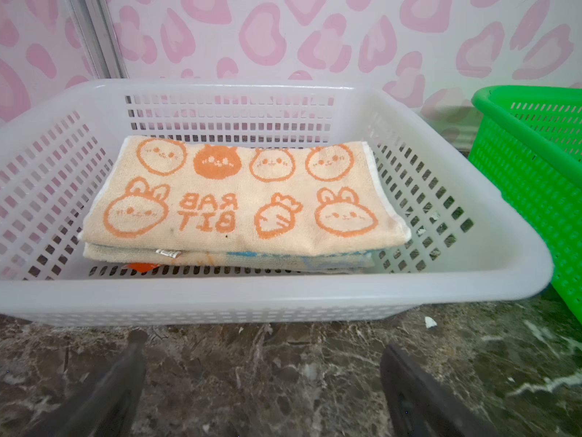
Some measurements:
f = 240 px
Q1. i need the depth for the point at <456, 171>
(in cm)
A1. 18.3 centimetres.

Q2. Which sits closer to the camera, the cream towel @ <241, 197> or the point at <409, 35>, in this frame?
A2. The cream towel @ <241, 197>.

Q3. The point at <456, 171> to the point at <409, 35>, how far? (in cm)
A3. 28.9 centimetres.

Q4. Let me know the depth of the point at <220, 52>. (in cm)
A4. 36.9 centimetres.

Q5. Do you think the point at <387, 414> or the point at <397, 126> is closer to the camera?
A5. The point at <387, 414>.

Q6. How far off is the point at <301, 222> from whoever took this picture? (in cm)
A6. 21.1 centimetres.

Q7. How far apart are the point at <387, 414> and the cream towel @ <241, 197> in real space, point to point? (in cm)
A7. 18.5 centimetres.

